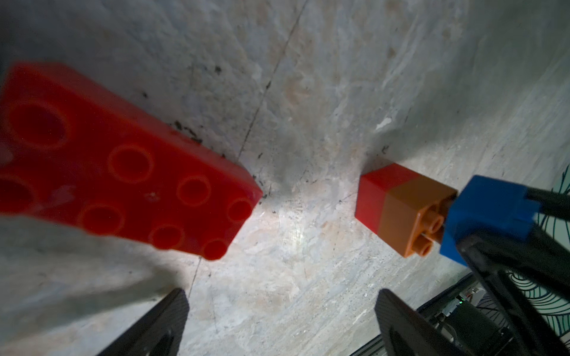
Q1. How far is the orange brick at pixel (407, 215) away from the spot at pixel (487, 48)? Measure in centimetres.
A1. 11.9 cm or so.

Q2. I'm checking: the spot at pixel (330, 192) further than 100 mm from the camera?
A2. Yes.

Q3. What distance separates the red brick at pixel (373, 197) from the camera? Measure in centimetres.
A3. Close to 12.1 cm.

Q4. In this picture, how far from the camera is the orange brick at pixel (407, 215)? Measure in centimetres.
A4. Looks like 10.6 cm.

